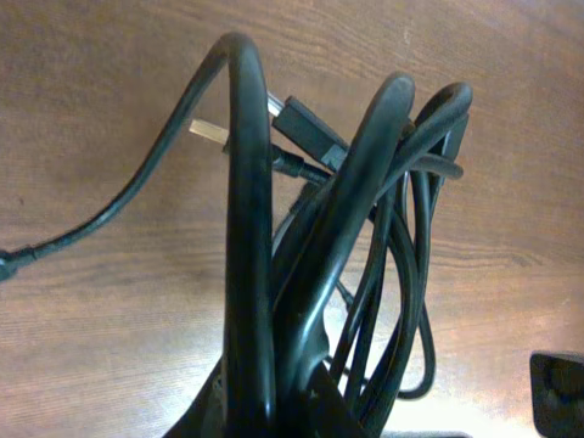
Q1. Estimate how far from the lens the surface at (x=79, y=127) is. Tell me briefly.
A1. Depth: 0.224m.

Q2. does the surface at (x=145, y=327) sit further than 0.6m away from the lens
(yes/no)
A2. No.

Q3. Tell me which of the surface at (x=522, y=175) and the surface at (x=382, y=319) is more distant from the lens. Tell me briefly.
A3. Farther: the surface at (x=522, y=175)

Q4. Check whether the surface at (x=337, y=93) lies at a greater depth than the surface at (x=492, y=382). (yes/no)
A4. No.

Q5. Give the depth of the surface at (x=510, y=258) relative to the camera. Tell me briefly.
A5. 0.522m from the camera.

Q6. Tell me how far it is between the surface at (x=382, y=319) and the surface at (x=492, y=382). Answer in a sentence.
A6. They're about 0.253m apart.

